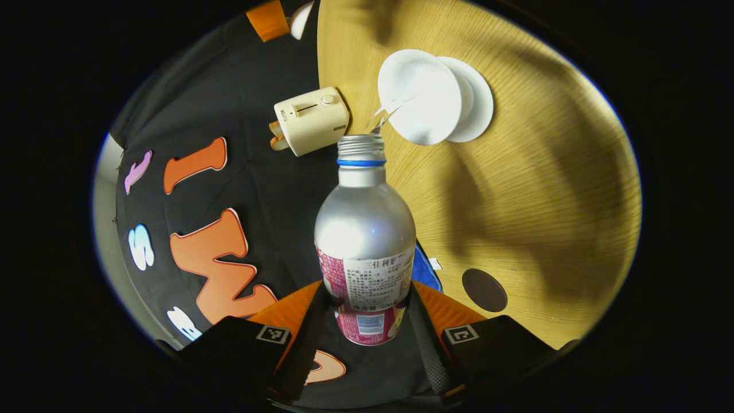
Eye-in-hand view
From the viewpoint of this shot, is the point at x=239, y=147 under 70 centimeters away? yes
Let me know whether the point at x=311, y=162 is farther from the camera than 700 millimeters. no
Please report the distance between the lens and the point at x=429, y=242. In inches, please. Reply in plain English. Measured from the camera, the point at x=429, y=242 is 12.3 inches away.
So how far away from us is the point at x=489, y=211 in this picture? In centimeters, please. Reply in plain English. From the lens, the point at x=489, y=211 is about 16.6 centimeters away.
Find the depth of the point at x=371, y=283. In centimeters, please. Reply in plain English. The camera sees the point at x=371, y=283 at a depth of 9.3 centimeters.
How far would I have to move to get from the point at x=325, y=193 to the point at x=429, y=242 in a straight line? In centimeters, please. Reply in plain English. The real-world distance between the point at x=325, y=193 and the point at x=429, y=242 is approximately 36.1 centimeters.
